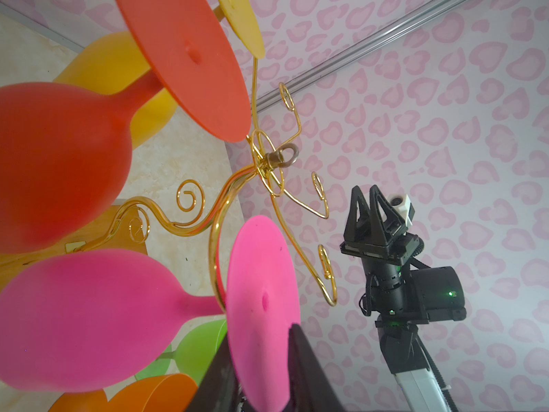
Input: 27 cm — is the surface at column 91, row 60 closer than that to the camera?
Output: Yes.
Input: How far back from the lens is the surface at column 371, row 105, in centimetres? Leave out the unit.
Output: 72.2
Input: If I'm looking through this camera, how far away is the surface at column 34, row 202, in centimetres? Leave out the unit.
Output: 11.3
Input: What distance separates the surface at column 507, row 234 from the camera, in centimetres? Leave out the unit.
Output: 62.8
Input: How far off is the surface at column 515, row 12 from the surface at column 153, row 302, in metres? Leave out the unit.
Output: 0.958
